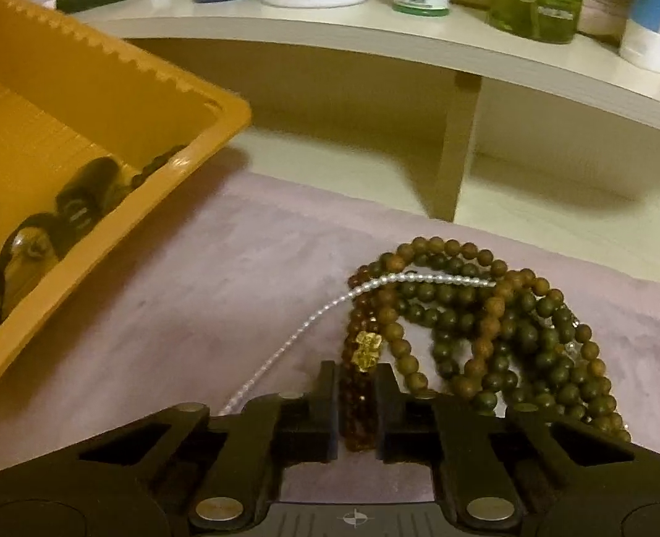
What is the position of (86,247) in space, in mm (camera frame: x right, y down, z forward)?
(-101, -8, 174)

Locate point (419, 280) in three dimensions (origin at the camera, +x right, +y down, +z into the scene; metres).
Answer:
(0.040, 0.005, 0.207)

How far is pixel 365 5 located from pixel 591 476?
0.26m

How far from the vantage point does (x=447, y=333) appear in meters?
0.20

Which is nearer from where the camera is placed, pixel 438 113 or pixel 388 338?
pixel 388 338

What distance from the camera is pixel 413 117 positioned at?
332 millimetres

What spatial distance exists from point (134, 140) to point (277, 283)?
14.4 centimetres

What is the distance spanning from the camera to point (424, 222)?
0.26 metres

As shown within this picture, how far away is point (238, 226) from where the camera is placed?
0.858 feet

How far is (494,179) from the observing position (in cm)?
30.6

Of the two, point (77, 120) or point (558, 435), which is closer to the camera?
point (558, 435)

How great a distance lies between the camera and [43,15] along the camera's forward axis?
0.818 feet

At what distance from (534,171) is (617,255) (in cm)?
9.4

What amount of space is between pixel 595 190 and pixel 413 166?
0.14 metres

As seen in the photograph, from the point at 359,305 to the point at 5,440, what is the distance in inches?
6.97

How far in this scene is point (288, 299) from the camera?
22.2 cm

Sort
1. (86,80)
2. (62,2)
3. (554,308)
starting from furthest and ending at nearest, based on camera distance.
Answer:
(62,2)
(86,80)
(554,308)

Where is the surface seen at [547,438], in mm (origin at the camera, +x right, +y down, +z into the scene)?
(37, 29, 70)

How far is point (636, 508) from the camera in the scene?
48 millimetres

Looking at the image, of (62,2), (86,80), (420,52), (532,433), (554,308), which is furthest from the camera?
(62,2)

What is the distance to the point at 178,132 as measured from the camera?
0.26m

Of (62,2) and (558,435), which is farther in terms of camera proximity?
(62,2)

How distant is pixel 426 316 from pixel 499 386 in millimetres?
48
